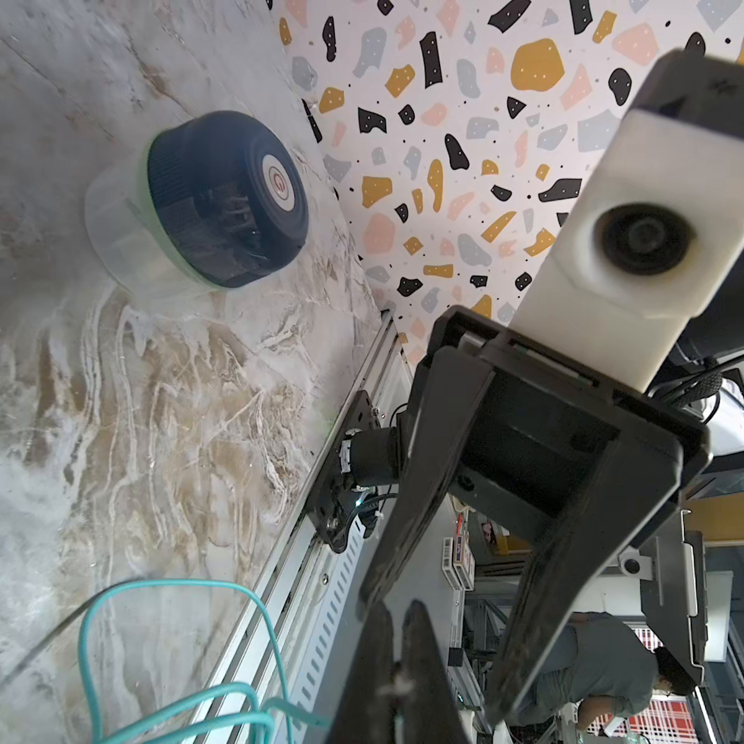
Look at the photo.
| approach-axis distance from the fingertips to the dark navy dome-shaped plastic grinder @ column 225, row 200 | 174 mm |
| tool-frame planar fingertip move to the dark navy dome-shaped plastic grinder @ column 225, row 200 | Left: 92 mm, up: 71 mm |
